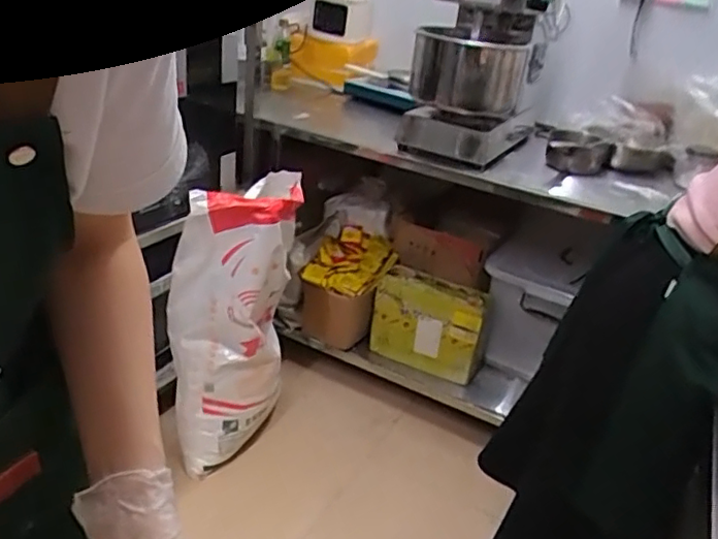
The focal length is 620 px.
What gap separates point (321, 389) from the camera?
1.97 m

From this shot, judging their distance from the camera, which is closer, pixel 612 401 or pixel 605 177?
pixel 612 401

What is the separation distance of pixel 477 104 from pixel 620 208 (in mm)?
406

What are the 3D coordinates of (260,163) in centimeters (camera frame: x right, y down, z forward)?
(-27.3, -29.3, 170.9)

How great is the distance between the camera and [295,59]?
210.5 centimetres

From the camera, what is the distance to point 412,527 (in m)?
1.62

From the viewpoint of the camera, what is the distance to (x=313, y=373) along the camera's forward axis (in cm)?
200.2

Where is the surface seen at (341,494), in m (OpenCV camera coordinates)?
(-0.049, 0.643, 1.772)

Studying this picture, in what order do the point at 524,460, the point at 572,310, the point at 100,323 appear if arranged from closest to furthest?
the point at 100,323 < the point at 572,310 < the point at 524,460

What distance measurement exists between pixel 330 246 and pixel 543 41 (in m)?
0.84

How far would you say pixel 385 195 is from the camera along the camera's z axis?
2109 mm

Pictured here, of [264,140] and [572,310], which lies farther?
[264,140]

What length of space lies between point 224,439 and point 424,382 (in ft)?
2.07

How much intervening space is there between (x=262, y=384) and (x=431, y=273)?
23.87 inches

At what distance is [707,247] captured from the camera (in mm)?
799

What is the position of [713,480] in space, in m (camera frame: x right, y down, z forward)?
(0.398, 0.237, 0.695)

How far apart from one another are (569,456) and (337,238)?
1.13 meters

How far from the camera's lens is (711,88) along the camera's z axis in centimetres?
161.3

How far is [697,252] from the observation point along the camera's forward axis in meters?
0.81

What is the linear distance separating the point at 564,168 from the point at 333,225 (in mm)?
765

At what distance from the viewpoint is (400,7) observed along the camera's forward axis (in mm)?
2009

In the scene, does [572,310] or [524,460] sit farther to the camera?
[524,460]

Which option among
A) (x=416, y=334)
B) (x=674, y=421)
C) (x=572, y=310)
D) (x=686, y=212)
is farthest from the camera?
(x=416, y=334)
